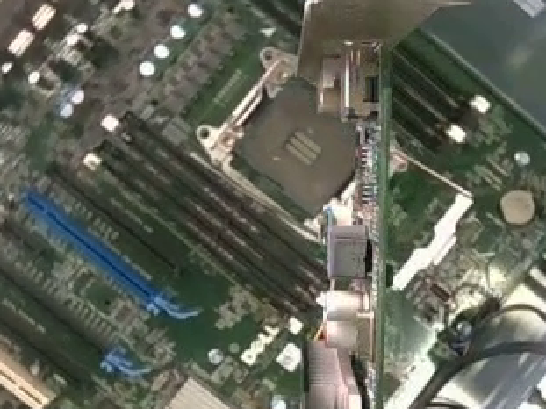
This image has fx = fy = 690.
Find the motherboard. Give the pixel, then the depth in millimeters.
(171, 144), 384 millimetres
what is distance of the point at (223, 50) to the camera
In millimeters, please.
Close to 384 millimetres.
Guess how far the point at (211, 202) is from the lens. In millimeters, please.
I'd estimate 386 millimetres.
